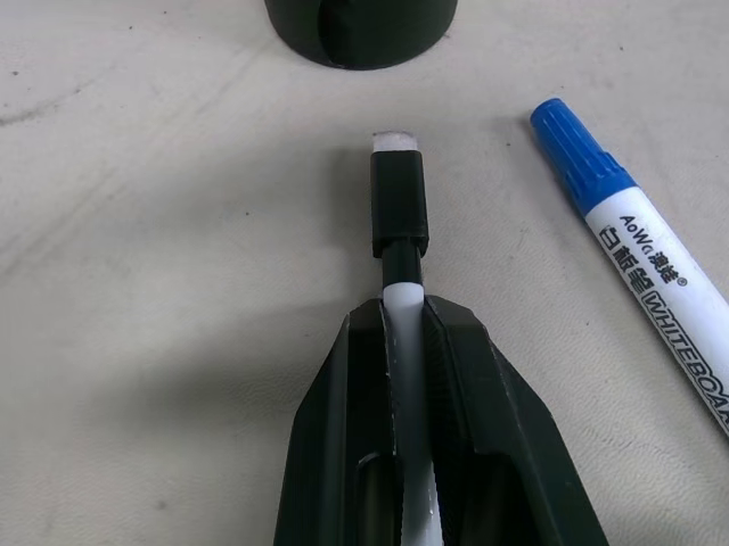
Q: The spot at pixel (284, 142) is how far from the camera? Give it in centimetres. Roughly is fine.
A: Approximately 12 cm.
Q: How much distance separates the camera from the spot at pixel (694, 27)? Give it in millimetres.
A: I'd say 138 mm.
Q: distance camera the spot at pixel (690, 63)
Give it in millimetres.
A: It's roughly 132 mm from the lens.
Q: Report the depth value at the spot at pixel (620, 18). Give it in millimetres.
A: Maybe 141 mm.
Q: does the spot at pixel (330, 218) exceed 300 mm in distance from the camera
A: no
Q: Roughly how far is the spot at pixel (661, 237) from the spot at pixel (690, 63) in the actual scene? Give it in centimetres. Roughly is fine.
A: Just about 7 cm.
